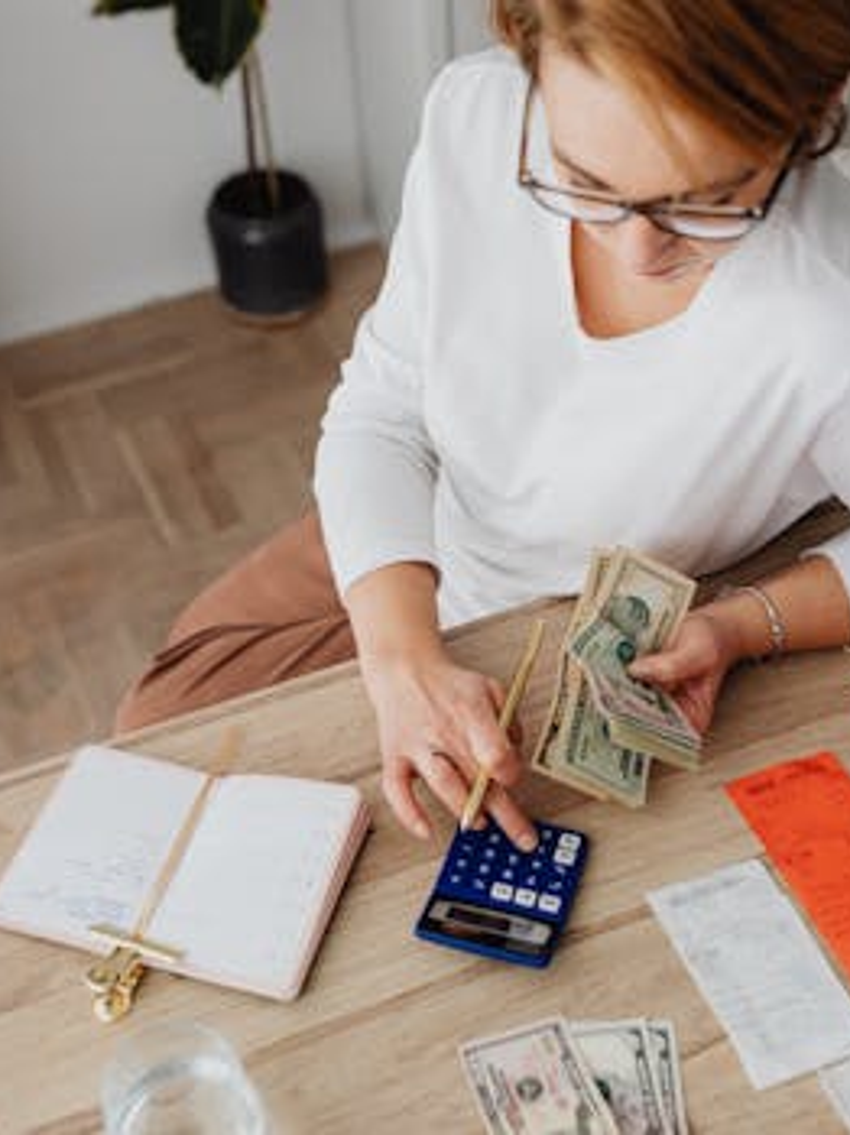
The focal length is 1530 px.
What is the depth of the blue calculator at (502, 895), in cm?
120.6
